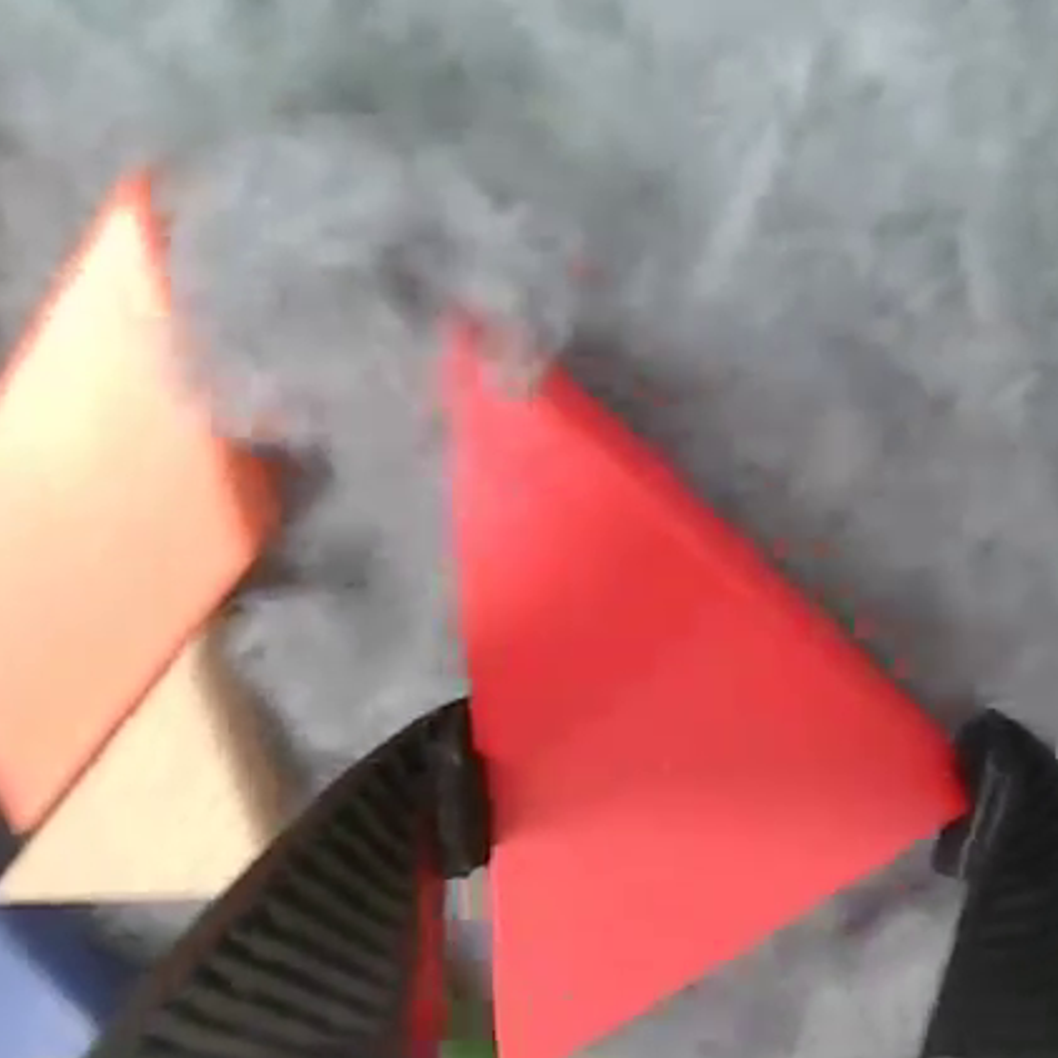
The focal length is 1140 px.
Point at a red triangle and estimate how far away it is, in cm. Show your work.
Location: (707, 765)
Edges: (474, 707), (875, 672)
Size in the image = √((875 − 474)² + (707 − 672)²) = 403 px
Real size ≈ 3.8 cm
Depth = focal length × real size ÷ size in the image = 1140 × 3.8 ÷ 403 = 10.7 cm
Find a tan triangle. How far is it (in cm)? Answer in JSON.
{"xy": [164, 820], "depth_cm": 12.0}
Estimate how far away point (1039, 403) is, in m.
0.102
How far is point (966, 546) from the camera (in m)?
0.109
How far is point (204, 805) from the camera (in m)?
0.119
